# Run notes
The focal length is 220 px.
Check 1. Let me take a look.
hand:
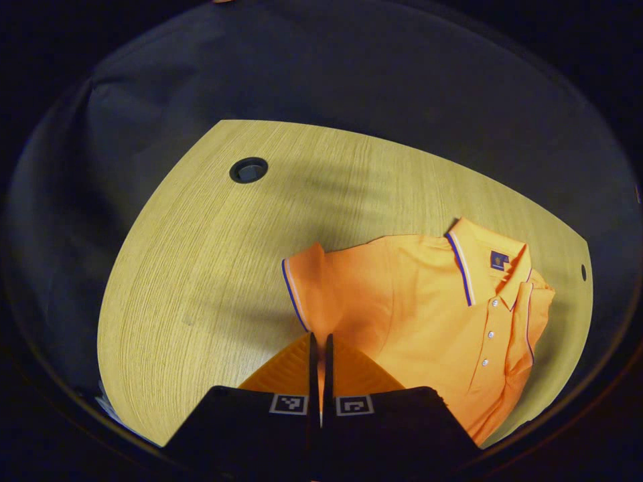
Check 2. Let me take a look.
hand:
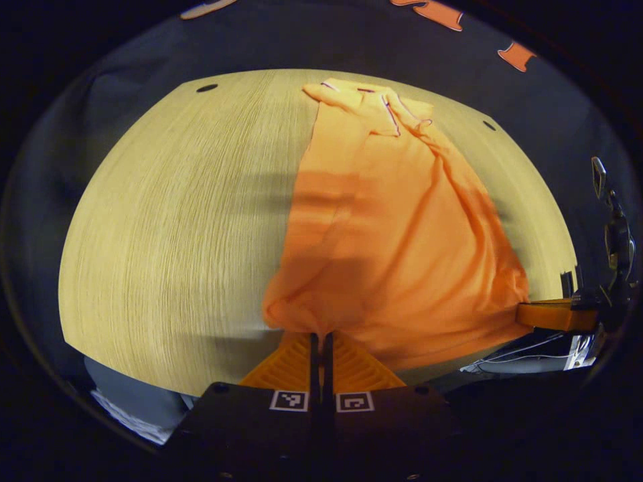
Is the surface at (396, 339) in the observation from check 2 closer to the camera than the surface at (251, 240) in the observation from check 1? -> Yes.
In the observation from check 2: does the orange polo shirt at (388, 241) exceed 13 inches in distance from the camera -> No.
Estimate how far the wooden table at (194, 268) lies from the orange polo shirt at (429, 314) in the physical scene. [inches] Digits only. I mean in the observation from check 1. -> 10.6
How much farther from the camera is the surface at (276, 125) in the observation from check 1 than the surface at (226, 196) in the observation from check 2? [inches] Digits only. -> 5.7
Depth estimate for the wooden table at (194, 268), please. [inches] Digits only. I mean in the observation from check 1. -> 8.3
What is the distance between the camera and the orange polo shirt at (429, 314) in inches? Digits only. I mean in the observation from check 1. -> 7.9
